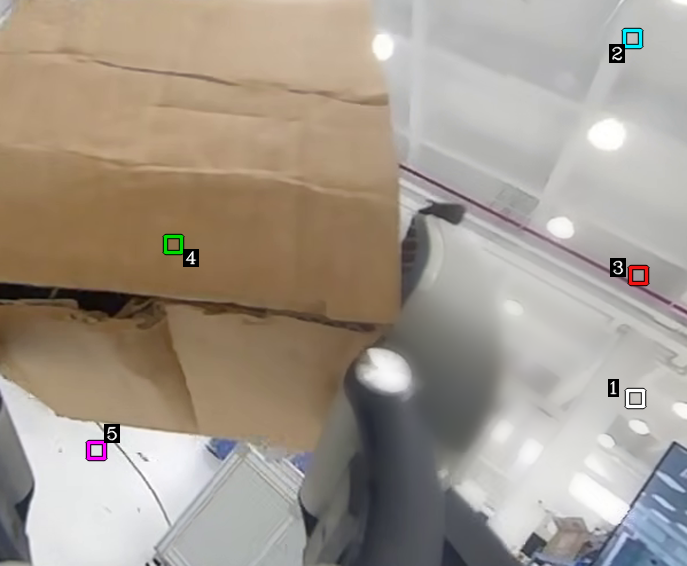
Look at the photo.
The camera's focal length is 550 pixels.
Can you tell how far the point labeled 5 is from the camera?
3.35 metres
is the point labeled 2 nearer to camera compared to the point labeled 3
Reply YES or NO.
YES
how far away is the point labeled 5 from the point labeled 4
3.78 metres
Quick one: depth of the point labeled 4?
0.08 metres
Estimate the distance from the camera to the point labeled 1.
5.62 metres
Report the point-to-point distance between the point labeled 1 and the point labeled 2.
3.43 metres
